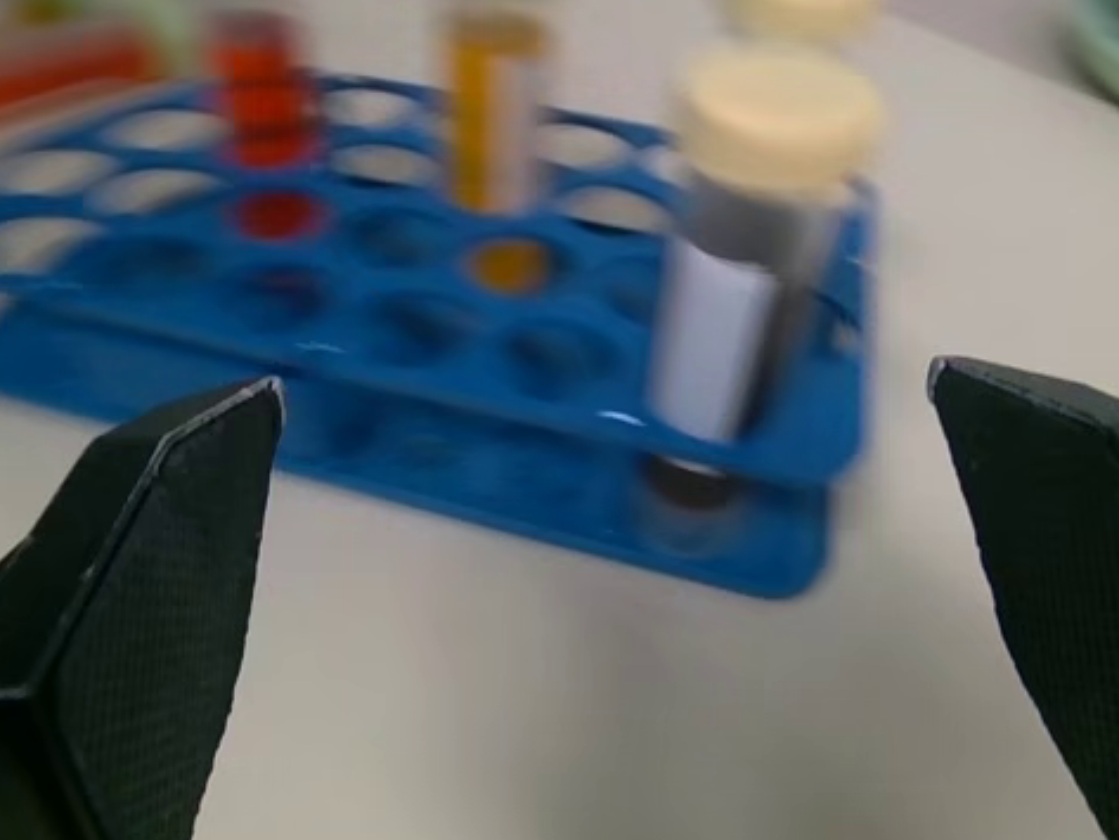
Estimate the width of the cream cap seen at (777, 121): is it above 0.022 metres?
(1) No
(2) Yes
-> 2
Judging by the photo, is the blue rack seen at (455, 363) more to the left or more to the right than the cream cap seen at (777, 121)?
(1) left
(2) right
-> 1
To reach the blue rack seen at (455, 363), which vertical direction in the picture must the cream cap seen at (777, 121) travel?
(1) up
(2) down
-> 2
